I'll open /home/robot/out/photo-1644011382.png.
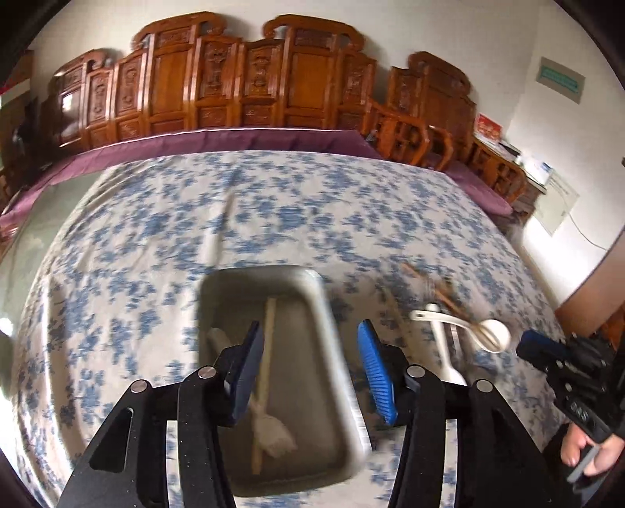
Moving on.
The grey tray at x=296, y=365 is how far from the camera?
23.3 centimetres

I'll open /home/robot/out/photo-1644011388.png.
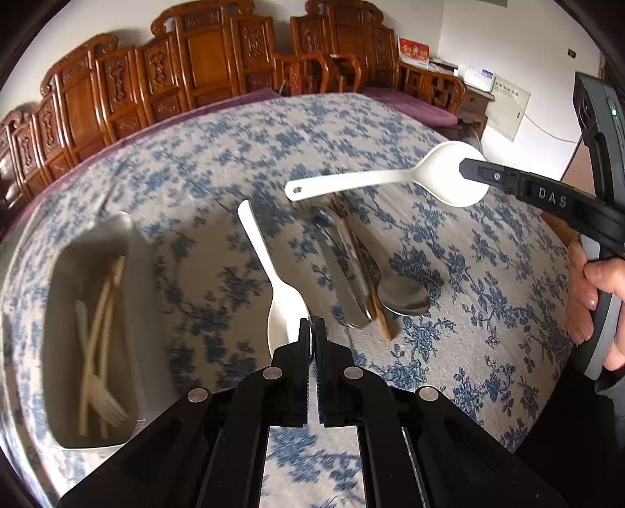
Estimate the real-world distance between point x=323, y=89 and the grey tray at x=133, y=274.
80.1 centimetres

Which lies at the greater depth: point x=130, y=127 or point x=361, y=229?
point x=130, y=127

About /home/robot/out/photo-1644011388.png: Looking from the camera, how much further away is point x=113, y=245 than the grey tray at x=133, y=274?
4.7 centimetres

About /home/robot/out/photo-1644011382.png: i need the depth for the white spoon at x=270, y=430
16.8 centimetres

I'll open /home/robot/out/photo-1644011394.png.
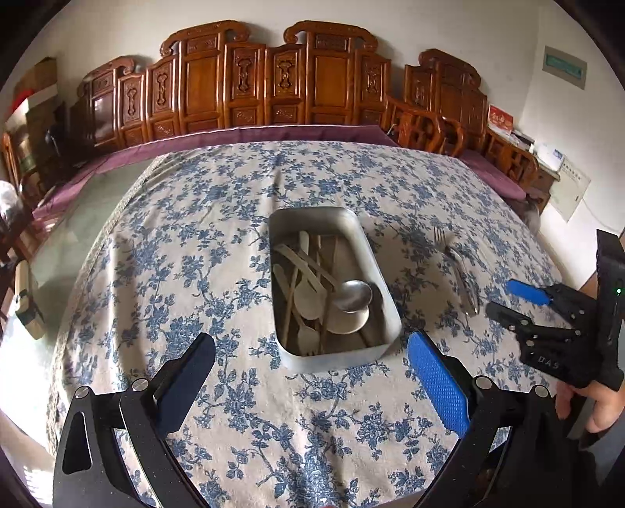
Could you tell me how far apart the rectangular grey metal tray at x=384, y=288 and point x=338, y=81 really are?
129.6 centimetres

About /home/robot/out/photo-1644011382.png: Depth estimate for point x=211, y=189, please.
41.4 centimetres

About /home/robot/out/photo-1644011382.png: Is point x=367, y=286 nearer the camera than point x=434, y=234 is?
yes

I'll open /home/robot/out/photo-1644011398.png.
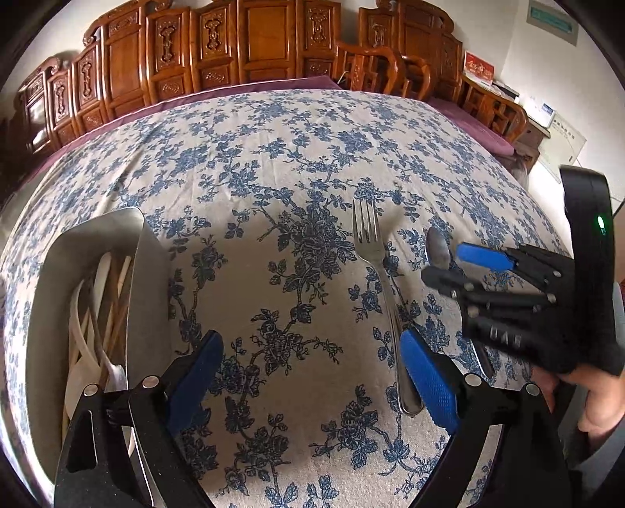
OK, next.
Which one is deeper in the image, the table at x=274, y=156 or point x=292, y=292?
the table at x=274, y=156

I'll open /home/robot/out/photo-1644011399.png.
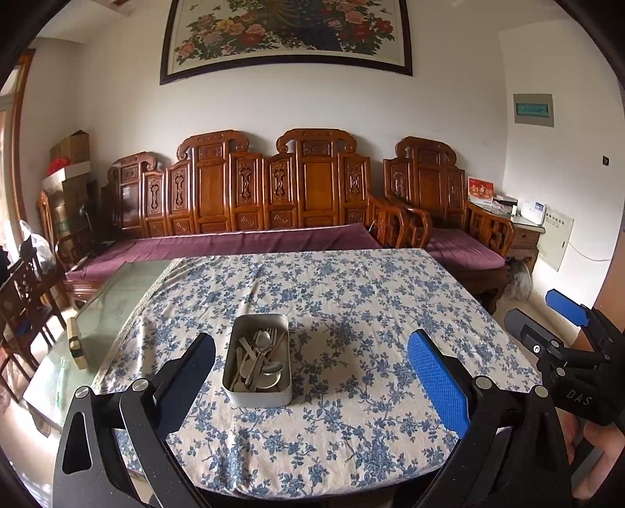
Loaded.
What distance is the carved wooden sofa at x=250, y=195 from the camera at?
147.6 centimetres

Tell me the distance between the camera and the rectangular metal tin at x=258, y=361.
44.9 centimetres

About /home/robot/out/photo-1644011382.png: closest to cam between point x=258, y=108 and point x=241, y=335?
point x=241, y=335

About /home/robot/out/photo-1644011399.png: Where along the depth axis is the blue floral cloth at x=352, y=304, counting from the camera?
65.0 centimetres

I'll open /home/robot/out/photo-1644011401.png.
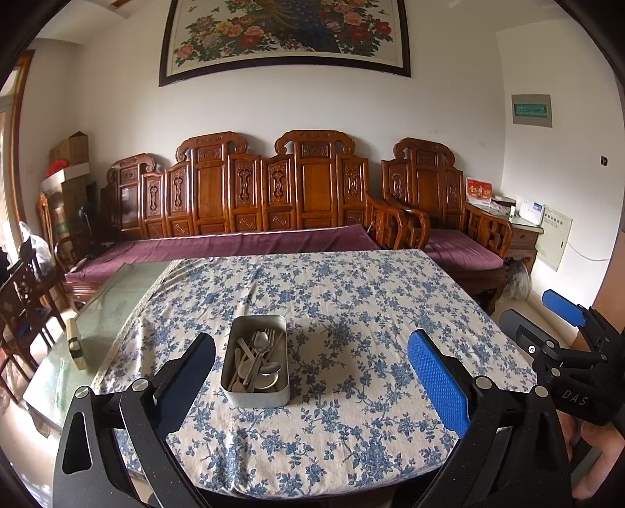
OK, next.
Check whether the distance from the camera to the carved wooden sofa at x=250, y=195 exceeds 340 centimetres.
no

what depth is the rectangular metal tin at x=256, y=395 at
35.0 centimetres

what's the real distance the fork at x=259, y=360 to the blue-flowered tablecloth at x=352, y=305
30.6 centimetres

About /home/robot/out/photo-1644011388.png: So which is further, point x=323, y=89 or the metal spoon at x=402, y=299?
point x=323, y=89

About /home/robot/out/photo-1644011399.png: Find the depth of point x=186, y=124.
129.6 centimetres

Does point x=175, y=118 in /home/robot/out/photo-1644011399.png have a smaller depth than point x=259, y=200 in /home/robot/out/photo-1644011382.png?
no

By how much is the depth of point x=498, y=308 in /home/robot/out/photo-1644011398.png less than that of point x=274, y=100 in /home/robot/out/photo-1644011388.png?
42.6 centimetres

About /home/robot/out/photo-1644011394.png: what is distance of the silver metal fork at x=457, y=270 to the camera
34.8 centimetres

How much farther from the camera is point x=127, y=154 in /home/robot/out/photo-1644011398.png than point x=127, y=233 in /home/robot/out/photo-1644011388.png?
9.0 centimetres

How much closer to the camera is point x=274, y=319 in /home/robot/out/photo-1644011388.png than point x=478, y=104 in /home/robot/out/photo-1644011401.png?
115.5 centimetres

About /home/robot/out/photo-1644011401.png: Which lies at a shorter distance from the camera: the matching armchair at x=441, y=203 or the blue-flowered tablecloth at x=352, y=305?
the blue-flowered tablecloth

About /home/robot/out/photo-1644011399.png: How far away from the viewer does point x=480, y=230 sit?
138.3 centimetres

